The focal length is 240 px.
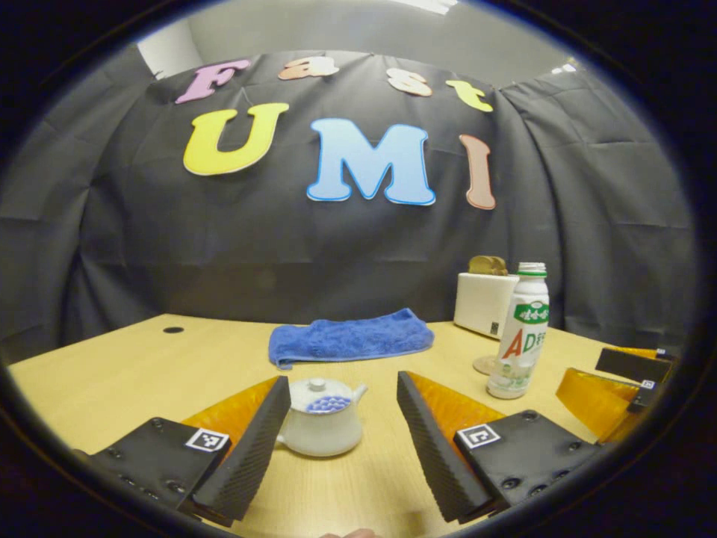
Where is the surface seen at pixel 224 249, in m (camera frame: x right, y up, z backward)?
(-0.377, 0.063, -0.587)

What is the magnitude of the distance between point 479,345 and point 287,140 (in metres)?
0.827

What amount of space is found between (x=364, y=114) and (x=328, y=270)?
2.004 ft

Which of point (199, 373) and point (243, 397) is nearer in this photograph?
point (243, 397)

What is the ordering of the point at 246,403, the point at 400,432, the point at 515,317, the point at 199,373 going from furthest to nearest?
the point at 199,373 → the point at 515,317 → the point at 400,432 → the point at 246,403

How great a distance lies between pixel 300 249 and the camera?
0.619 meters

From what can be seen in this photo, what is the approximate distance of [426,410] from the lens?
9.0cm

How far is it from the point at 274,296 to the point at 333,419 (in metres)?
0.517

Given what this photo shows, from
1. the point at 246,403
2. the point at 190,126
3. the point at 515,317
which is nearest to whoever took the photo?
the point at 246,403

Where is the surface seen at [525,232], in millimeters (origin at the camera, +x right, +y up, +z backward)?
(639, 157, -723)

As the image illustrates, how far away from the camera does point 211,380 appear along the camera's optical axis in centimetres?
27.9

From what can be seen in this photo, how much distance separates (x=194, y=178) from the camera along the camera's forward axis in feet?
1.816

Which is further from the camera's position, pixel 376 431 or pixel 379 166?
pixel 379 166

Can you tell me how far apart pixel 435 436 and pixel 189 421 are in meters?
0.106

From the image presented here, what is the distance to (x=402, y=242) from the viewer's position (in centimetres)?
65.7

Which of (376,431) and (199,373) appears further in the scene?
(199,373)

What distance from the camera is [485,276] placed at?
53.6 centimetres

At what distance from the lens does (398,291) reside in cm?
66.2

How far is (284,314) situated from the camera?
63.1 cm

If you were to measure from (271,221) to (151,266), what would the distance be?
44.9cm

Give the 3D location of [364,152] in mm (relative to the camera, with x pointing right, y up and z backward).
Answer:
(24, 398, -633)

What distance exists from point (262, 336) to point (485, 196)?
0.855 meters

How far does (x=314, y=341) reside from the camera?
1.431ft
